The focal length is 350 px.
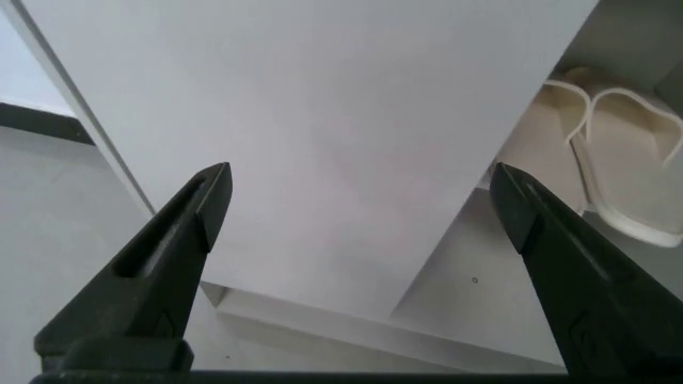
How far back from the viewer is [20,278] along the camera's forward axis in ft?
1.950

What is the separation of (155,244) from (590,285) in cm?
10.2

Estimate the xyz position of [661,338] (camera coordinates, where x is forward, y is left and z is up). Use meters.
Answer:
(0.063, -0.059, -0.027)

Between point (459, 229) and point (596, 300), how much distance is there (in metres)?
0.455

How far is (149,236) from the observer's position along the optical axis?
3.32 inches

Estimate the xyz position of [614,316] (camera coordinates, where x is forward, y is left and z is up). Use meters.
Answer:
(0.070, -0.055, -0.025)

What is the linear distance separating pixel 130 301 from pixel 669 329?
4.03 inches

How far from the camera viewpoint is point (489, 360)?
1.393 ft

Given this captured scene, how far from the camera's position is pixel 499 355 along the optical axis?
42.7cm

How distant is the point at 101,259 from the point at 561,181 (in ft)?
2.319

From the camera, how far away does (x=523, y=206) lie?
104mm

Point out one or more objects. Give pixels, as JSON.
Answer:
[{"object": "shut door", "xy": [320, 128]}]

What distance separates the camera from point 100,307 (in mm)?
66

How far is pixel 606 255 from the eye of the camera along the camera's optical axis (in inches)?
3.14

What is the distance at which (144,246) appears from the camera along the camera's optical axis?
3.24 inches
